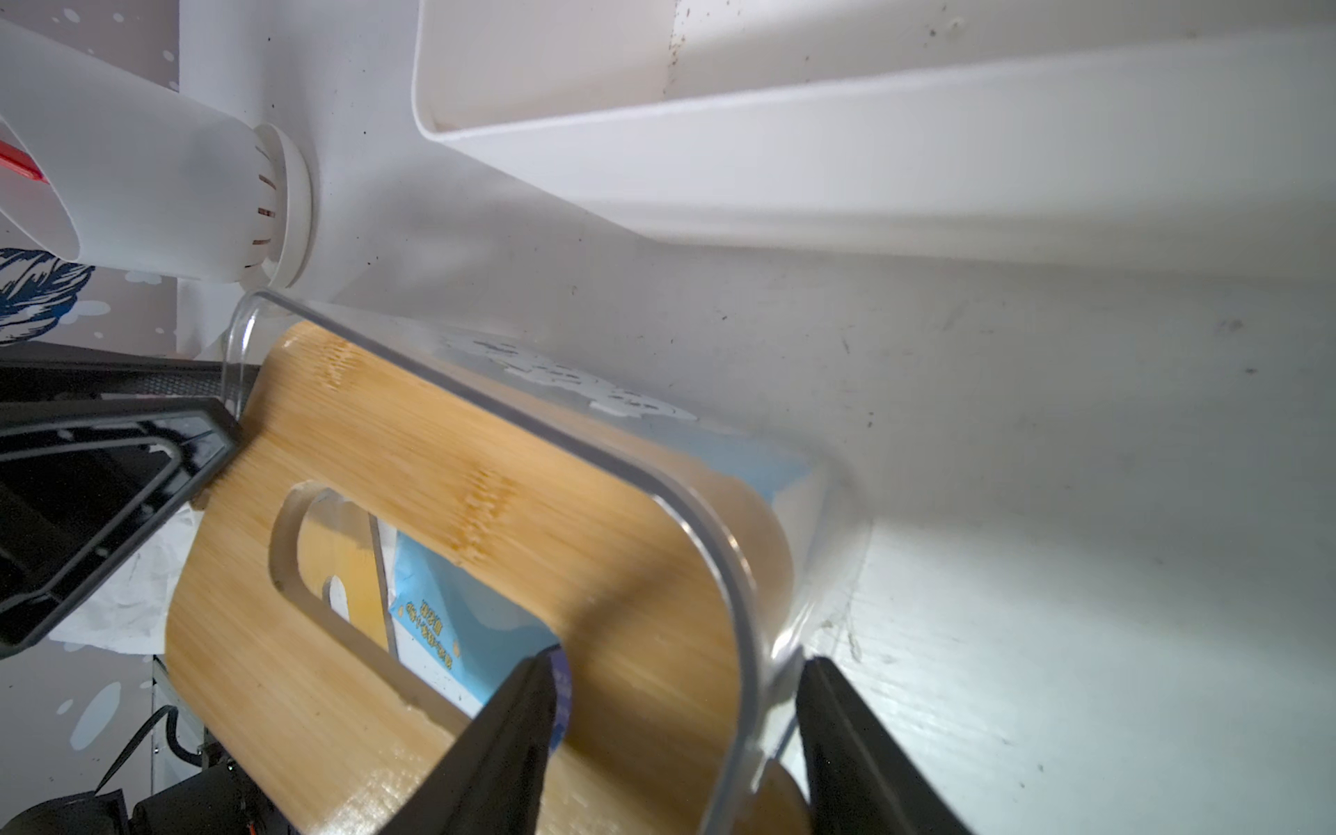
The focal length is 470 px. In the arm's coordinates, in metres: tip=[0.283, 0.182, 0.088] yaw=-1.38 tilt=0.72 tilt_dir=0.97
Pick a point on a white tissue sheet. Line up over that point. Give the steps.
White tissue sheet: at (118, 621)
Spot straight below the gripper: (673, 680)
Gap right in the picture ≈ -0.348 m
Gap up in the picture ≈ -0.057 m (measured in the arm's xy plane; from this camera angle, the point appears above the landing spot)
Picture right, in the arm's axes = (cos(yaw), sin(yaw)) = (cos(-1.38), sin(-1.38)) = (0.190, -0.982)
Picture up, in the arm's axes = (-sin(yaw), cos(yaw)) = (0.982, 0.190)
Move = gap right × picture right + gap up × picture up = -0.348 × (0.190, -0.982) + (-0.057) × (0.982, 0.190) = (-0.122, 0.331) m
Goal = tip + move = (0.283, 0.182) + (-0.122, 0.331) = (0.161, 0.513) m
Distance to move = √((-0.122)² + 0.331²) = 0.353 m
Already lined up (within 0.02 m)? 0.353 ≥ 0.02, so no
